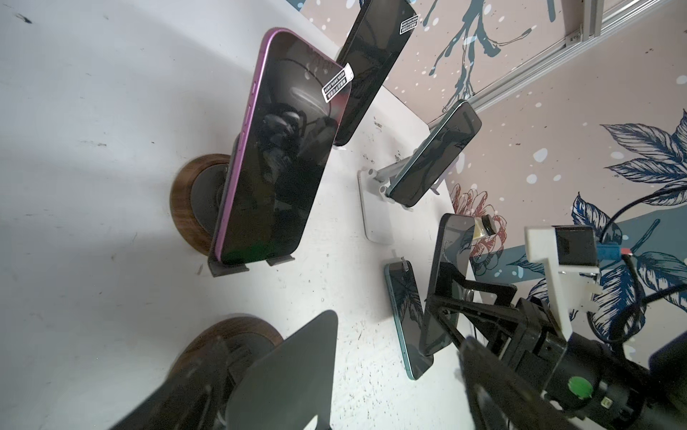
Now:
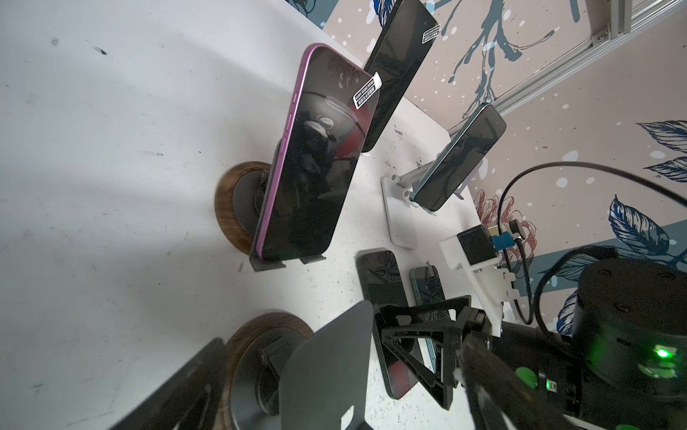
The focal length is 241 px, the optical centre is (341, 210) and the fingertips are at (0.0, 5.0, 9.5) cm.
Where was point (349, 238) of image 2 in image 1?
[322, 235]
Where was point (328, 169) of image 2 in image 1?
[294, 166]
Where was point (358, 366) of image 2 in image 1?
[323, 375]
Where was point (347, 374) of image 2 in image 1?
[312, 384]
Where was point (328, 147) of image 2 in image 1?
[295, 143]
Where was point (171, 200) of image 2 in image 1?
[117, 197]
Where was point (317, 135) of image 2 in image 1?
[282, 130]
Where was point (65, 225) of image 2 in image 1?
out of view
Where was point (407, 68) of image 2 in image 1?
[386, 59]
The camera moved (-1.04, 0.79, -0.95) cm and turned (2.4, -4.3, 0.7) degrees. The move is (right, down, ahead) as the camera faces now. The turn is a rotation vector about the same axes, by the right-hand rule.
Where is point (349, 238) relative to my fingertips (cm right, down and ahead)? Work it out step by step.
In image 1: (322, 235)
Lens distortion: small
With the camera's turn undone = (322, 235) rotated by (-2.4, 4.3, -0.7) degrees = (340, 245)
Disparity in x = 340 − 349 = -9 px, too small to triangulate
Depth ≈ 30.3 cm
Right of the camera ≈ 0.9 cm
Down from the camera ≈ 3.3 cm
Offset = (right, down, depth) − fingertips = (0.9, 3.3, 30.3) − (0.0, 5.0, 9.5) = (0.9, -1.7, 20.8) cm
If I closed now, would that point be between the fingertips? no
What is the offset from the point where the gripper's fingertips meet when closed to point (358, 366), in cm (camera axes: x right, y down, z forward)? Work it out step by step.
In image 1: (323, 375)
Lens distortion: small
With the camera's turn undone = (323, 375) rotated by (-2.4, 4.3, -0.7) degrees = (343, 390)
Disparity in y = 390 − 366 = 24 px
Pixels from centre = 390 − 210 = 180 px
Depth = (focal length × move down − pixels from centre × move ahead) / disparity = (241 × 0.79 − 180 × (-0.95)) / 24 = (190.39 − (-171)) / 24 = 361.39 / 24 = 15.1 cm
Right of the camera ≈ 1.0 cm
Down from the camera ≈ 9.2 cm
Offset = (right, down, depth) − fingertips = (1.0, 9.2, 15.1) − (0.0, 5.0, 9.5) = (1.0, 4.2, 5.6) cm
If I closed now, would that point be between the fingertips? no
